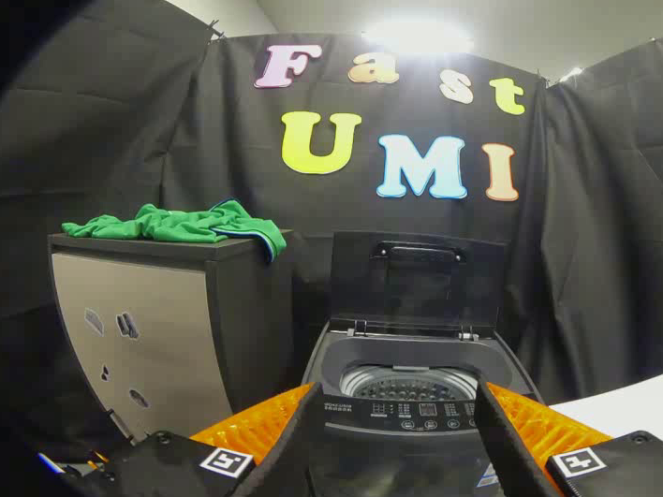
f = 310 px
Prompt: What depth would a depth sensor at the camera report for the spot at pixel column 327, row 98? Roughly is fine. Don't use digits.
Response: one hundred twenty centimetres

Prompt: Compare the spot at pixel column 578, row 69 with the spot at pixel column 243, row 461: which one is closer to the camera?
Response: the spot at pixel column 243, row 461

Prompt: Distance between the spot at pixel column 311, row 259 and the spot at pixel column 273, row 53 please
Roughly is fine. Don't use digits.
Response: one hundred twelve centimetres

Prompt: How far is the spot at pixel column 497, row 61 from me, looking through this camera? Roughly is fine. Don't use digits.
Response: one hundred nineteen centimetres

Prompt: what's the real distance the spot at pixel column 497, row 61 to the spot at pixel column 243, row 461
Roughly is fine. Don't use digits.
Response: one hundred eighty-nine centimetres

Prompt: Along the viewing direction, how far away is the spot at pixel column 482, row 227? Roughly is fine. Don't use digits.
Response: one hundred sixteen centimetres

